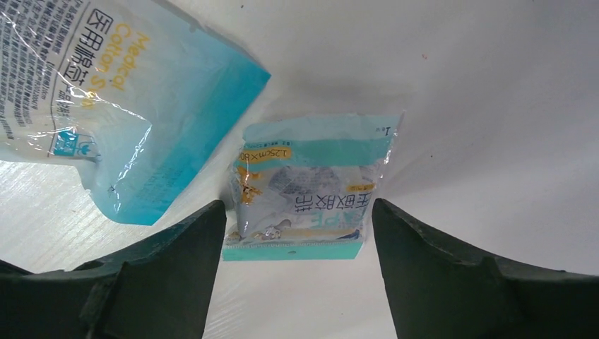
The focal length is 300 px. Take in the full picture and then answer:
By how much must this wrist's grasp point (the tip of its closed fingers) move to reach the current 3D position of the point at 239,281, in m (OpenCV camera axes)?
(-0.038, 0.053, 0.041)

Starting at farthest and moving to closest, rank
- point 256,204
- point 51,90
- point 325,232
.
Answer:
point 325,232 > point 256,204 > point 51,90

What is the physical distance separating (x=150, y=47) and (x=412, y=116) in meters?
0.102

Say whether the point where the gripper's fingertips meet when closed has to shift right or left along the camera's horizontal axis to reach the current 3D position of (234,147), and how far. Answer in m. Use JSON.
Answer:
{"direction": "left", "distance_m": 0.027}

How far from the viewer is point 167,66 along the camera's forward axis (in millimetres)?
99

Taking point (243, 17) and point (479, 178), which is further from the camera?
point (479, 178)

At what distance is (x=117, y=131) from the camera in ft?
0.354

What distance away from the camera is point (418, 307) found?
0.302 ft

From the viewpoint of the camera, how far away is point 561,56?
4.65 inches

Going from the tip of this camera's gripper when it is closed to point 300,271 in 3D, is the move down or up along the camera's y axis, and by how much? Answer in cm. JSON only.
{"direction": "down", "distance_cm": 4.6}

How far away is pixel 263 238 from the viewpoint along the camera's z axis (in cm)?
14.0

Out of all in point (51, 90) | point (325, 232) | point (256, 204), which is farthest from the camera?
point (325, 232)

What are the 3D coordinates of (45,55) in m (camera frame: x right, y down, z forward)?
(-0.076, -0.034, 0.088)

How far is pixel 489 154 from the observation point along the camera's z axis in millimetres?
145

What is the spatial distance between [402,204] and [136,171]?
0.416 feet

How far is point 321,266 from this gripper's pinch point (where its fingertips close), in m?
0.060

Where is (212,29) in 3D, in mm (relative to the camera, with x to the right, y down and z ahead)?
(-31, -48, 103)

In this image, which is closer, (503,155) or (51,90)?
(51,90)

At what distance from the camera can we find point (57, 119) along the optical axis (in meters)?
0.105

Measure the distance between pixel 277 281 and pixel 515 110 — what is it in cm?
15.9

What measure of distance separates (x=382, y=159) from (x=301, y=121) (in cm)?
4.1

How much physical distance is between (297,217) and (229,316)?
0.124 m

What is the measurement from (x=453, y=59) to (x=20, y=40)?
14.2 centimetres

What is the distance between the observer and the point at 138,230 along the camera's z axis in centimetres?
15.6

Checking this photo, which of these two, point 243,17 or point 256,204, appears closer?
point 243,17

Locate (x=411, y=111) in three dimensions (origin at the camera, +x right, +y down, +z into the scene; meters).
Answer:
(0.046, -0.024, 0.128)

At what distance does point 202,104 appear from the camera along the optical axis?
0.109 m
